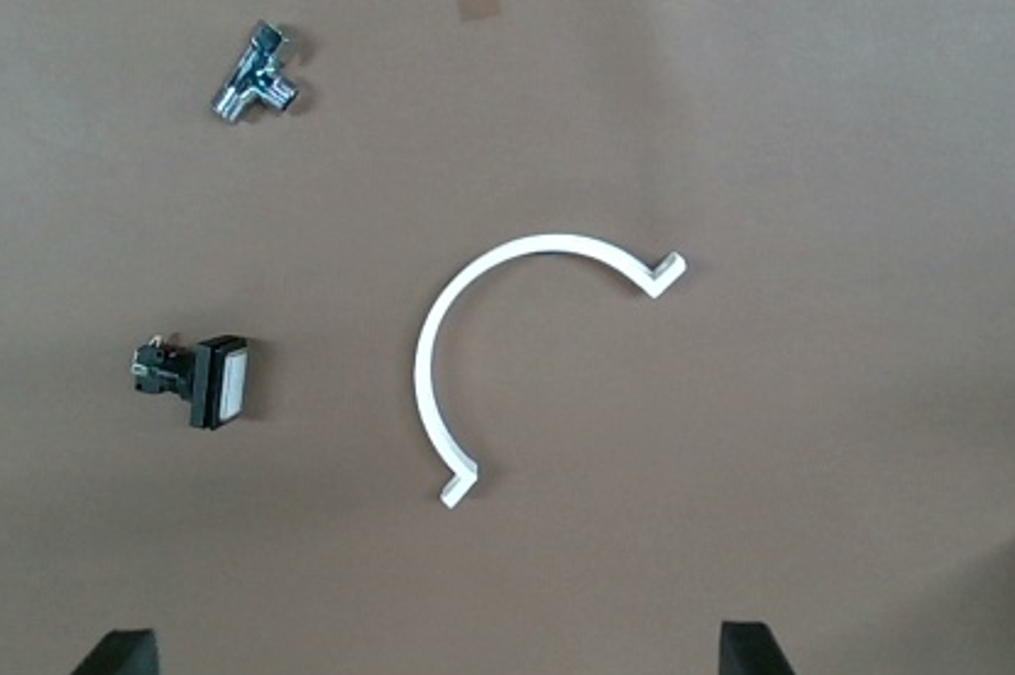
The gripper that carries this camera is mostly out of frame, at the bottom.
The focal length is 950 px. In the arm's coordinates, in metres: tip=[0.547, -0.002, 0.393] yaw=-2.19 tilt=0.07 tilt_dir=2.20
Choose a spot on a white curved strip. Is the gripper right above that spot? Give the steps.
White curved strip: at (453, 297)
Spot straight below the gripper: (501, 289)
Gap right in the picture: about -0.028 m
Gap up in the picture: about -0.004 m
Picture right, in the arm's axes = (cos(yaw), sin(yaw)) = (cos(-2.19), sin(-2.19)) = (-0.580, -0.814)
Picture up, in the arm's axes = (-sin(yaw), cos(yaw)) = (0.814, -0.580)
Move = gap right * picture right + gap up * picture up = -0.028 * (-0.580, -0.814) + (-0.004) * (0.814, -0.580) = (0.013, 0.025) m
Target = tip + move = (0.547, -0.002) + (0.013, 0.025) = (0.560, 0.023) m
Length of the move = sqrt(0.013^2 + 0.025^2) = 0.028 m
Lined up (within 0.02 m)? 0.028 >= 0.02, so no
